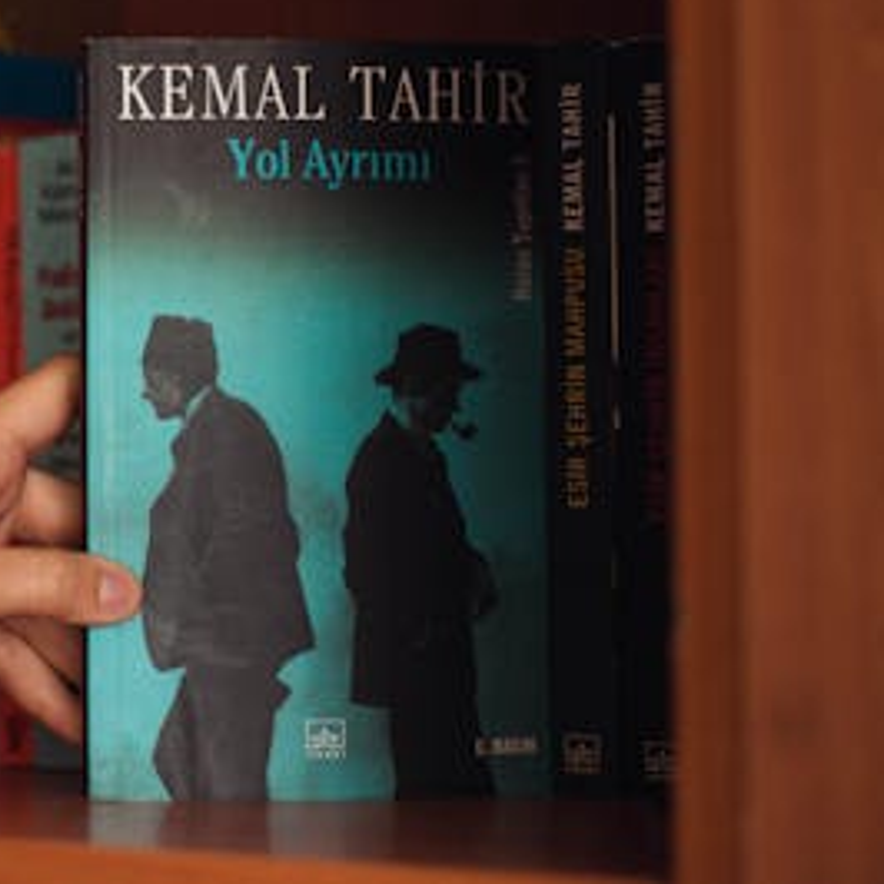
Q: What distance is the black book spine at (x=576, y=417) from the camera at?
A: 82.7 centimetres
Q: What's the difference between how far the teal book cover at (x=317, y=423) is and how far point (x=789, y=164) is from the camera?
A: 15.3 centimetres
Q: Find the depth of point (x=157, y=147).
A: 81.8 centimetres
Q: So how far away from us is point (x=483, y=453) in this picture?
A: 82.3 centimetres
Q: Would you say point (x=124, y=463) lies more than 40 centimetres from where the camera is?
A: Yes
